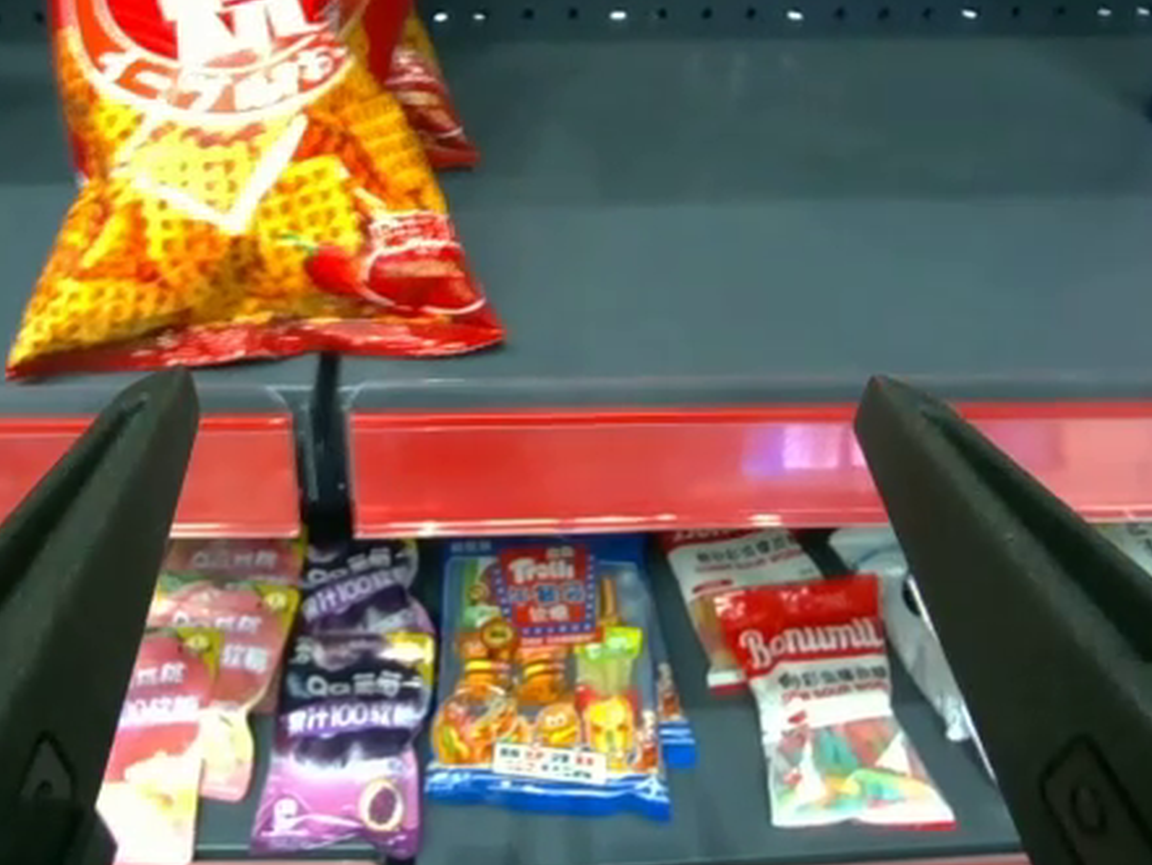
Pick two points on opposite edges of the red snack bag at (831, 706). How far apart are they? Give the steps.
Real size ≈ 14.0 cm
Edges: (799, 584), (863, 821)
Size in the image = sqrt((863 - 799)^2 + (821 - 584)^2) = 245 px
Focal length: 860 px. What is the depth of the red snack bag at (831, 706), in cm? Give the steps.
Distance = focal length * real size / size in the image = 860 * 14.0 / 245 = 49.1 cm
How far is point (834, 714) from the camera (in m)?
0.505
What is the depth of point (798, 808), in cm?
48.0
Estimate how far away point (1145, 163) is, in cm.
31.9
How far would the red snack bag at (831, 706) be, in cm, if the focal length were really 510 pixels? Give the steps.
Distance = focal length * real size / size in the image = 510 * 14.0 / 245 = 29.1 cm
